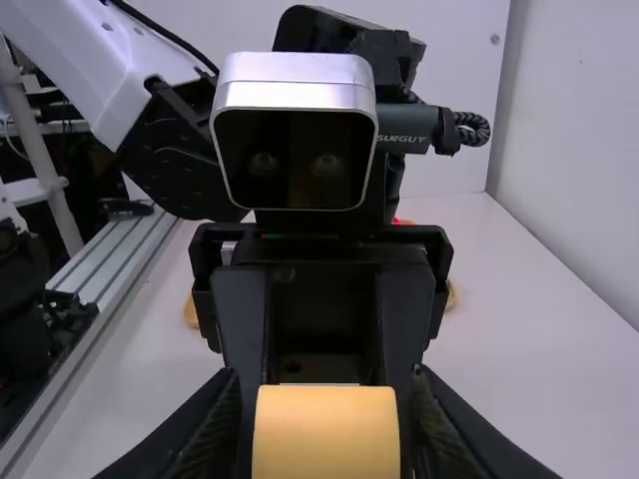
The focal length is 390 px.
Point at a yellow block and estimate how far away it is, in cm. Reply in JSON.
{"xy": [316, 431], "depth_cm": 8.1}
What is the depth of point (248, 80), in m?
0.10
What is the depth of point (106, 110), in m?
0.20
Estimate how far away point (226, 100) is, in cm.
9.3
